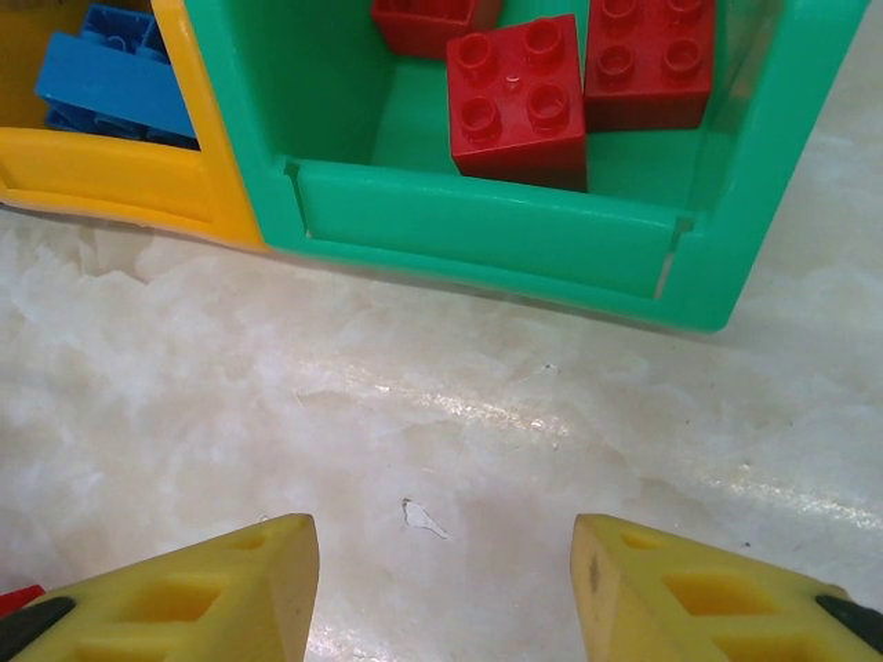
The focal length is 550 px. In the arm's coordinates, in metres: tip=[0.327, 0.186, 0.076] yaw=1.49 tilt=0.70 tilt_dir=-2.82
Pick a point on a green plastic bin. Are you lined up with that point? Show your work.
Green plastic bin: at (335, 120)
Where the gripper would land, going straight down: (516, 500)
Offset right in the picture ≈ -0.041 m
Offset up in the picture ≈ 0.106 m
Picture right, in the arm's axes = (cos(yaw), sin(yaw)) = (cos(1.49), sin(1.49)) = (0.081, 0.997)
Picture up, in the arm's axes = (-sin(yaw), cos(yaw)) = (-0.997, 0.081)
Move = offset right × picture right + offset up × picture up = -0.041 × (0.081, 0.997) + 0.106 × (-0.997, 0.081) = (-0.109, -0.032) m
Target = tip + move = (0.327, 0.186) + (-0.109, -0.032) = (0.218, 0.154) m
Distance to move = √((-0.109)² + (-0.032)²) = 0.114 m
Lined up (within 0.02 m)? 0.114 ≥ 0.02, so no
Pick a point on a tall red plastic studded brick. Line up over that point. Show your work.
Tall red plastic studded brick: at (513, 76)
Where the gripper would land, going straight down: (516, 500)
Offset right in the picture ≈ 0.011 m
Offset up in the picture ≈ 0.101 m
Picture right, in the arm's axes = (cos(yaw), sin(yaw)) = (cos(1.49), sin(1.49)) = (0.081, 0.997)
Picture up, in the arm's axes = (-sin(yaw), cos(yaw)) = (-0.997, 0.081)
Move = offset right × picture right + offset up × picture up = 0.011 × (0.081, 0.997) + 0.101 × (-0.997, 0.081) = (-0.100, 0.019) m
Target = tip + move = (0.327, 0.186) + (-0.100, 0.019) = (0.227, 0.205) m
Distance to move = √((-0.100)² + 0.019²) = 0.102 m
Already lined up (within 0.02 m)? 0.102 ≥ 0.02, so no
